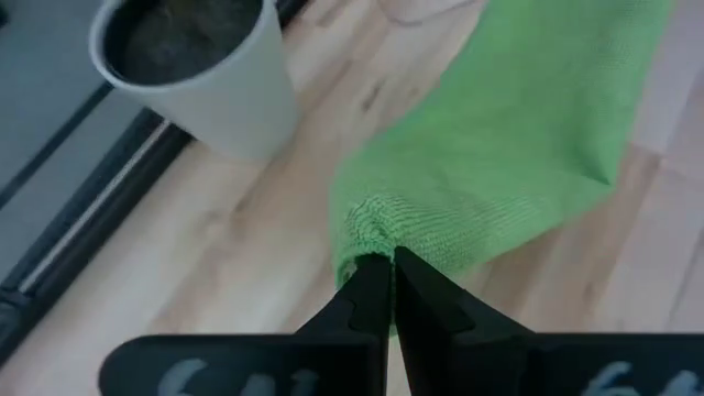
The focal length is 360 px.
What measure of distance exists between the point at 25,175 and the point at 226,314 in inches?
73.64

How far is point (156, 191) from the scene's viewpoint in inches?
14.39

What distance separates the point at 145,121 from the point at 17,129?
1.917 metres

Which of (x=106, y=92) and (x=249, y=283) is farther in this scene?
(x=106, y=92)

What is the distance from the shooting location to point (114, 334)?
0.316 metres

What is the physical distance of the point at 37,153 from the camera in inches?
63.32

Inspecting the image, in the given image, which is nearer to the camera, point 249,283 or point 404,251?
point 404,251

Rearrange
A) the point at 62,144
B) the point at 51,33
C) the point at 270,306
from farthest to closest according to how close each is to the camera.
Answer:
the point at 51,33 > the point at 62,144 > the point at 270,306

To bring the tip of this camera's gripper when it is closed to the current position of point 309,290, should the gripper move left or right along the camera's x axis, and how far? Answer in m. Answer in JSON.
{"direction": "left", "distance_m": 0.049}

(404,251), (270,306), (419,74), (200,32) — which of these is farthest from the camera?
(419,74)

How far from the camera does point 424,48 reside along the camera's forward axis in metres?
0.381

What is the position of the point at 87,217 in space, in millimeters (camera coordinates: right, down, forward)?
(-269, 16, 354)

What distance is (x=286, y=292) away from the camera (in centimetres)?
30.7

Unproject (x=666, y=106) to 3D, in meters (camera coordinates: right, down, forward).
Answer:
(0.280, -0.086, 0.317)

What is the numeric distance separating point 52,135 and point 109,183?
1.745m

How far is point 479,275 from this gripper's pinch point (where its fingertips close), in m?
0.205

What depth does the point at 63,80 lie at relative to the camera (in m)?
1.757

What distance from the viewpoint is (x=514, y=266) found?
287mm

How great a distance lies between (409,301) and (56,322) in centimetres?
39.3

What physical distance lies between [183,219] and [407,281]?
1.059 ft

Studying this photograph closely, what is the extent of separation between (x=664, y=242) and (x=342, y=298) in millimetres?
320

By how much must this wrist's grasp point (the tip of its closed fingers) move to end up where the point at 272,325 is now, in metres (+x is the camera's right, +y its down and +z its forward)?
(-0.080, 0.085, 0.189)

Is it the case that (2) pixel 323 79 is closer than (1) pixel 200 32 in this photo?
No

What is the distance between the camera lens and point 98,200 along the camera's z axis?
0.359 meters

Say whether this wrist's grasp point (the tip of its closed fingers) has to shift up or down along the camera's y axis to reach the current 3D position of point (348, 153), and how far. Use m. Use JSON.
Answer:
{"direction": "up", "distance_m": 0.066}

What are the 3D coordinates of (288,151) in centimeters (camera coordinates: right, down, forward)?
(-6.7, -5.1, 35.9)

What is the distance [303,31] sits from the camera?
0.417 m
